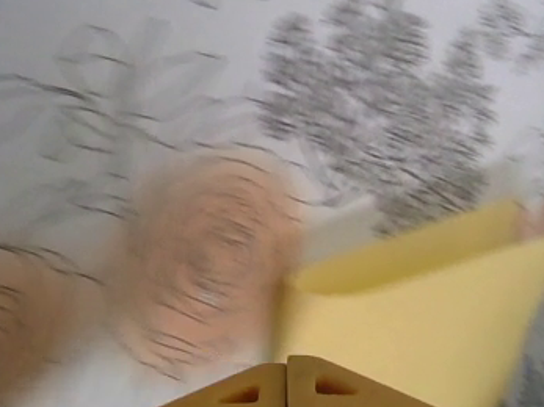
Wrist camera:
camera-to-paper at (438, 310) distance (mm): 160
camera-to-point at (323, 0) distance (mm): 114
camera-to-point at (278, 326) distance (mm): 128
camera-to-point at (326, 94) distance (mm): 121
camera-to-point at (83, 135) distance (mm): 90
